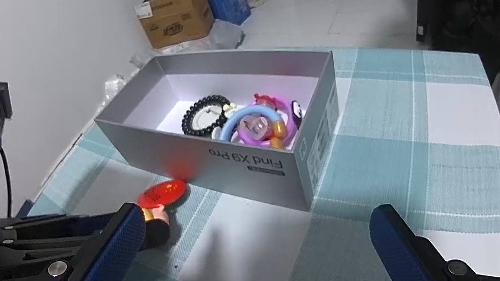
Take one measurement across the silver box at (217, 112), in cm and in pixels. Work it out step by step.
Real size ≈ 11.4 cm
Edges: (200, 185), (233, 51)
Size in pixels = √((233 - 200)² + (185 - 51)²) = 138 px
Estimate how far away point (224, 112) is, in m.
0.26
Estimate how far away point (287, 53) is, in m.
0.22
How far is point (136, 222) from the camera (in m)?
0.10
